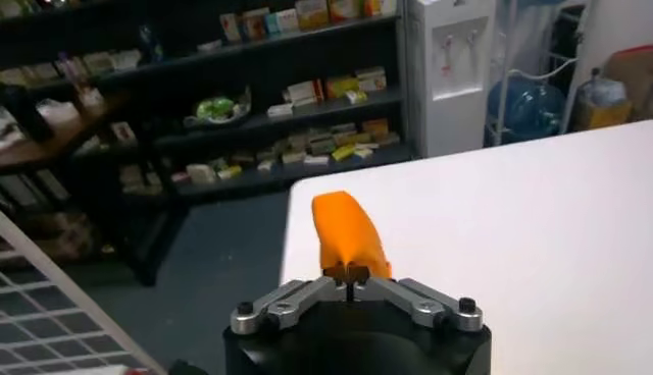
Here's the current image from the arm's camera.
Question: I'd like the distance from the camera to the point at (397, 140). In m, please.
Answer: 1.99 meters

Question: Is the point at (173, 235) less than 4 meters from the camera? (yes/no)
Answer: yes

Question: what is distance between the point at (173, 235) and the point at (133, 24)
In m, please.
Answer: 1.12 meters

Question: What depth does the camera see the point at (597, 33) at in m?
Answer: 1.79 meters

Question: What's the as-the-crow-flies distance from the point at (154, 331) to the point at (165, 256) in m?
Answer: 0.45 meters

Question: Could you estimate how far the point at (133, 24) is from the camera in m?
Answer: 1.69 meters

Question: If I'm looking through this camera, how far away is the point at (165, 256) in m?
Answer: 1.74 meters

